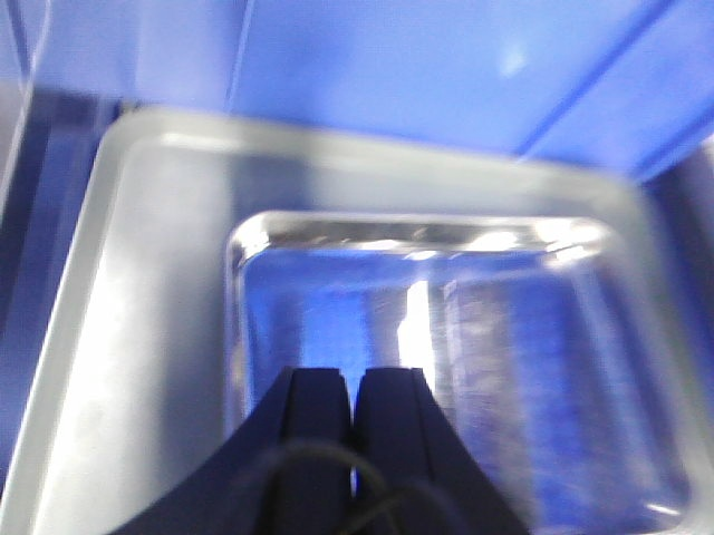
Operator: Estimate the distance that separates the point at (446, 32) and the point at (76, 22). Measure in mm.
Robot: About 169 mm, straight-line.
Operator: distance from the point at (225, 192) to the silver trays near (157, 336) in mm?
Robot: It comes to 87 mm.
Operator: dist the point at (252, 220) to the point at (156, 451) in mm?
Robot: ~115 mm
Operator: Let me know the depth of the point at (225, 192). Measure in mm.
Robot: About 299 mm.
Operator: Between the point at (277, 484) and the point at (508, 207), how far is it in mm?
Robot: Approximately 305 mm.
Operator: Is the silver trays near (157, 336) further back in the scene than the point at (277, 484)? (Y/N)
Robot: Y
